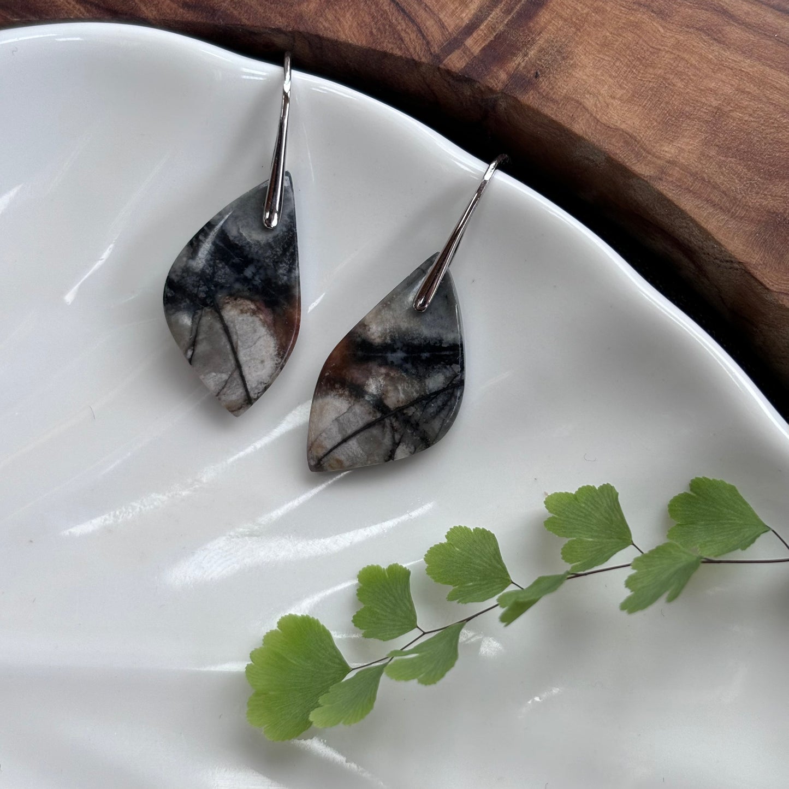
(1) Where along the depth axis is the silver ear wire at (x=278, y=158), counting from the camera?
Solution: Roughly 14.6 cm.
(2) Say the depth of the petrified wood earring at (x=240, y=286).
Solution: The camera is 14.5 cm from the petrified wood earring at (x=240, y=286).
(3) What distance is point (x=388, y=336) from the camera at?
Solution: It's 14.5 cm away.
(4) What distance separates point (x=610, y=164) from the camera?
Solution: Point (x=610, y=164) sits about 14.3 cm away.
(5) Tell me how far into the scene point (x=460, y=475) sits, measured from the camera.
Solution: 14.7 cm from the camera.
